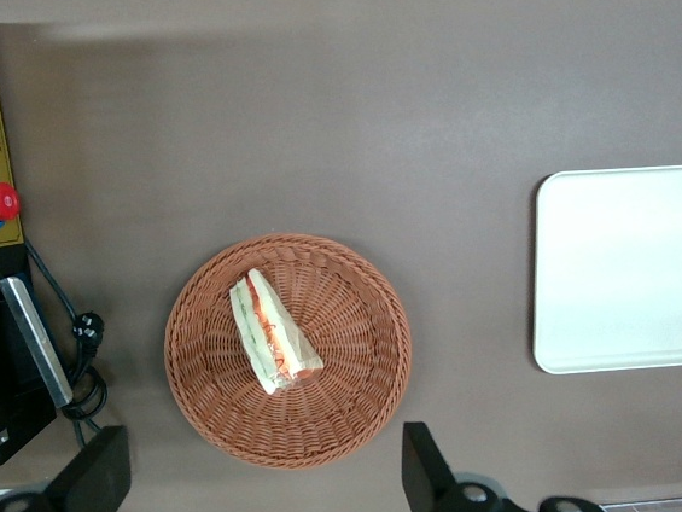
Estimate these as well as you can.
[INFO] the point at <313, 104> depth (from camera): 0.568 m
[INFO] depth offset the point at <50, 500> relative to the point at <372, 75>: -0.466 m
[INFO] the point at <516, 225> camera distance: 0.604 m
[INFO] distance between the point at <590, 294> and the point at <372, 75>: 0.397 m
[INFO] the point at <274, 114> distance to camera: 0.566 m
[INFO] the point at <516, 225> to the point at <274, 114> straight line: 0.332 m
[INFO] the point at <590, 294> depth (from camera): 0.620 m
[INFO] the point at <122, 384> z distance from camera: 0.598 m
